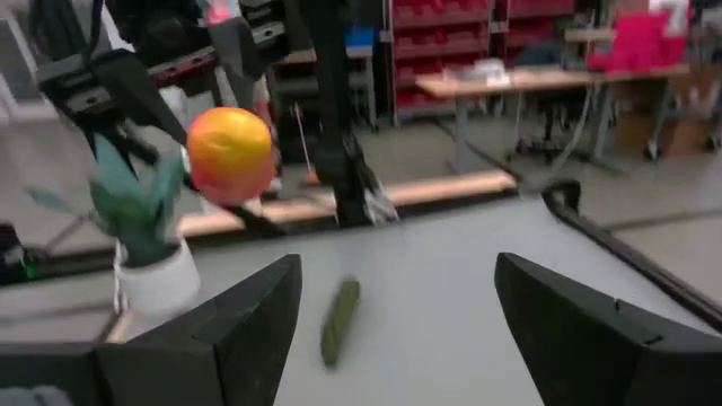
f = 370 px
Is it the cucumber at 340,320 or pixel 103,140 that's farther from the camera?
The more distant is pixel 103,140.
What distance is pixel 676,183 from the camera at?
About 2.47 m.
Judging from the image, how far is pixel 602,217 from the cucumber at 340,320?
Around 2.28 m.
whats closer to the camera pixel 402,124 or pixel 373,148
Pixel 373,148.
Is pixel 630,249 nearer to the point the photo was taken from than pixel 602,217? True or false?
True
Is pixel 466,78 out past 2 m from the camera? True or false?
True
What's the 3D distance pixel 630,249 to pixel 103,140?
About 0.78 m apart.
